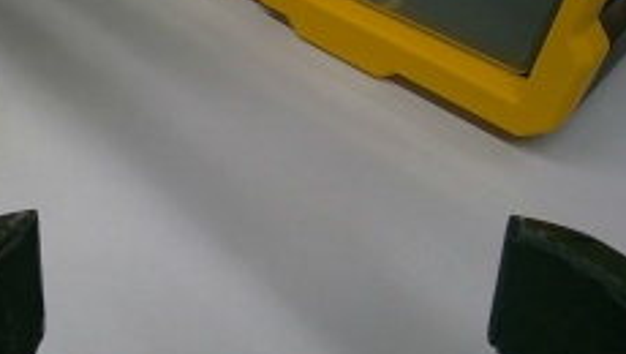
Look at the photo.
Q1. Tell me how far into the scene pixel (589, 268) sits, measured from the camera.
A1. 7.8 cm

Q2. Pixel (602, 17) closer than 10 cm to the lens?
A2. no

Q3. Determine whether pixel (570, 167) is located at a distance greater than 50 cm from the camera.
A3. no

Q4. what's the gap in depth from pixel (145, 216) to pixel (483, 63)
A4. 3.6 cm

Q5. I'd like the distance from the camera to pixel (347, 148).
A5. 25.5 cm

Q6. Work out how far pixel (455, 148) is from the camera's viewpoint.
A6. 25.9 cm

